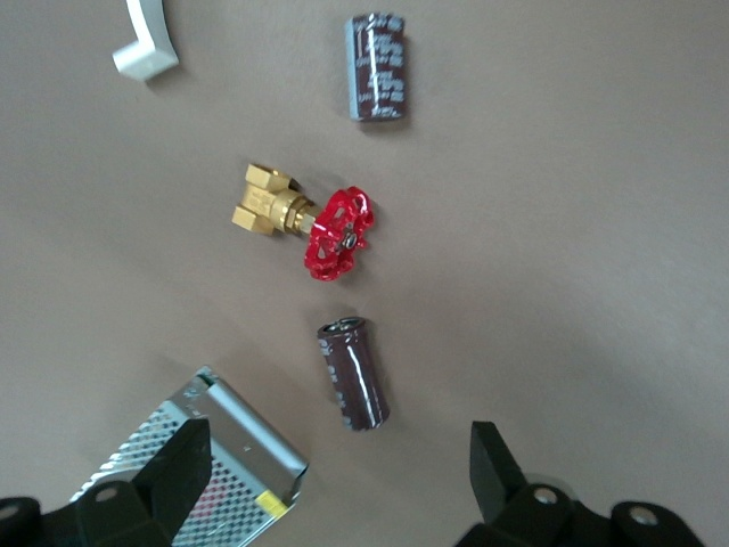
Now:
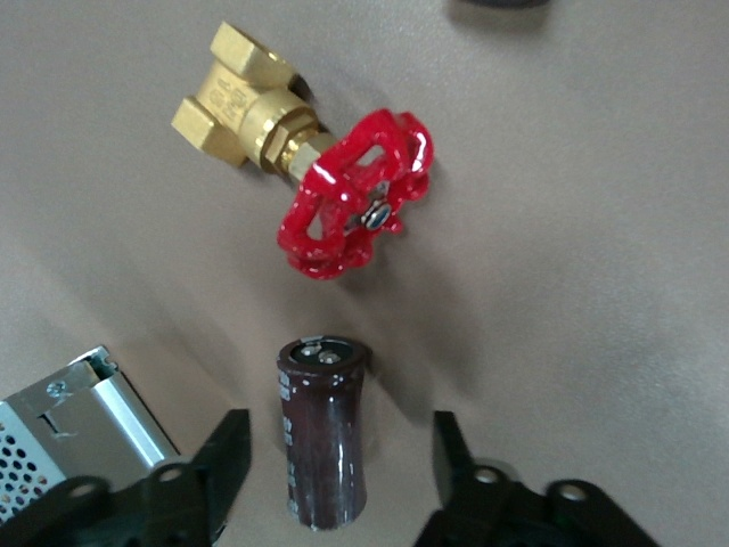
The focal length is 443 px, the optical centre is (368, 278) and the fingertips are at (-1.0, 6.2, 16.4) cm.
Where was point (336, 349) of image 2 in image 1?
[348, 322]
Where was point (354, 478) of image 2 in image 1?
[377, 393]
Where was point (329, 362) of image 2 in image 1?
[346, 328]
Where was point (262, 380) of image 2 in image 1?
[310, 357]
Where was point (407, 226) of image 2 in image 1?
[370, 243]
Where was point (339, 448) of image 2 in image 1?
[363, 375]
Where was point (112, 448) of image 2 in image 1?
[227, 422]
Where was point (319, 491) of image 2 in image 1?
[358, 404]
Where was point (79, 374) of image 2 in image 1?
[198, 383]
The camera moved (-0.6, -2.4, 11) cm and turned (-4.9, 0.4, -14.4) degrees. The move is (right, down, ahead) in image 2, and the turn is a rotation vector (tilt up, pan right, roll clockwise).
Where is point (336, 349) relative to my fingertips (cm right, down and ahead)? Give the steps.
Same point in image 1: (348, 322)
Lens distortion: small
Without the rotation = (348, 322) rotated by (4.9, -0.4, 14.4) degrees = (339, 278)
Shift in y = 278 − 349 = -71 px
Pixels from centre = 278 − 278 = 0 px
Depth = (focal length × move down − pixels from centre × move ahead) ÷ shift = (443 × (-2.4) − 0 × 11) ÷ (-71) = (-1063.2 − 0) ÷ (-71) = -1063.2 ÷ (-71) = 15.0 cm
Right of the camera = (x − centre x) × depth ÷ focal length = (336 − 368) × 15.0 ÷ 443 = -1.1 cm
Down from the camera = (y − centre y) × depth ÷ focal length = (349 − 278) × 15.0 ÷ 443 = 2.4 cm
Offset = (right, down, depth) − fingertips = (-1.1, 2.4, 15.0) − (-1.0, 6.2, 16.4) = (-0.1, -3.8, -1.4) cm
Would the fingertips close on that exact spot? no
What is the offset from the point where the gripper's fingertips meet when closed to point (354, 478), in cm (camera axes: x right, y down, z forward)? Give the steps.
Same point in image 1: (377, 393)
Lens distortion: small
Without the rotation = (377, 393) rotated by (4.9, -0.4, 14.4) degrees = (350, 352)
Shift in y = 352 − 478 = -126 px
Pixels from centre = 352 − 278 = 74 px
Depth = (focal length × move down − pixels from centre × move ahead) ÷ shift = (443 × (-2.4) − 74 × 11) ÷ (-126) = (-1063.2 − 814) ÷ (-126) = -1877.2 ÷ (-126) = 14.9 cm
Right of the camera = (x − centre x) × depth ÷ focal length = (354 − 368) × 14.9 ÷ 443 = -0.5 cm
Down from the camera = (y − centre y) × depth ÷ focal length = (478 − 278) × 14.9 ÷ 443 = 6.7 cm
Offset = (right, down, depth) − fingertips = (-0.5, 6.7, 14.9) − (-1.0, 6.2, 16.4) = (0.5, 0.5, -1.5) cm
Would the fingertips close on that exact spot? yes
